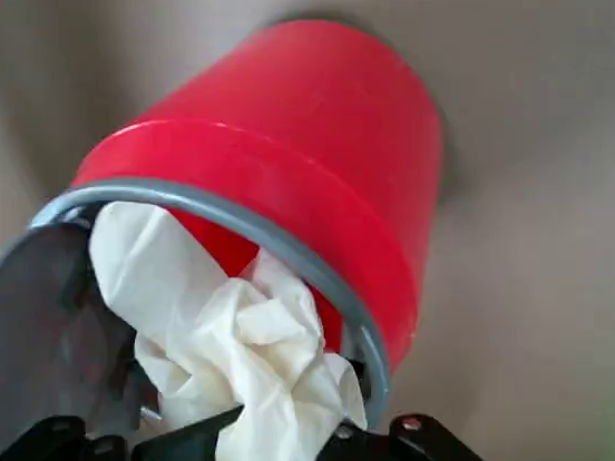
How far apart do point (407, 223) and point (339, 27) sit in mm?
154

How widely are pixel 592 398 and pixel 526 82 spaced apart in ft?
1.076

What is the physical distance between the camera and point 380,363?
15.8cm

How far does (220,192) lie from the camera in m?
0.144

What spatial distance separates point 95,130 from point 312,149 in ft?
1.064

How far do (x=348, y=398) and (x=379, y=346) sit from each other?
2.6cm

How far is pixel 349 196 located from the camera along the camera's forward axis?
6.45 inches

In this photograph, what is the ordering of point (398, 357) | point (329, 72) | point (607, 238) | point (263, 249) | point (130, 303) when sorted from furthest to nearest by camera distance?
1. point (607, 238)
2. point (329, 72)
3. point (398, 357)
4. point (263, 249)
5. point (130, 303)

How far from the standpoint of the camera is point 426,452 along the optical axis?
9.0cm

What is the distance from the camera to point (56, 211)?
0.158 meters

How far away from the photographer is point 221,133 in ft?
0.522

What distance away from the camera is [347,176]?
0.169 meters

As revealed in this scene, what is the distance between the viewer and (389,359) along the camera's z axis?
0.557ft

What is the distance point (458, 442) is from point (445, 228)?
284mm

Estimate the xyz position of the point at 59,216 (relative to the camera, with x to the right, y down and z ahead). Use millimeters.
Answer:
(-95, -5, 161)

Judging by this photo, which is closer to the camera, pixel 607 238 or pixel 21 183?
pixel 607 238

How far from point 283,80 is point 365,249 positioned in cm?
9.5

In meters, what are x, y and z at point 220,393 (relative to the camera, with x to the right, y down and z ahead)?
(-0.026, 0.048, 0.124)

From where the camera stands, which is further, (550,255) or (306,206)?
(550,255)

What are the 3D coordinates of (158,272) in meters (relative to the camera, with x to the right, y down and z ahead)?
(-0.045, 0.013, 0.128)

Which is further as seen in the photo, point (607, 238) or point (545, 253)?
point (545, 253)

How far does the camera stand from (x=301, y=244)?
0.142 metres

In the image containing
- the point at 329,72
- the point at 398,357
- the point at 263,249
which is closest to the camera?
the point at 263,249
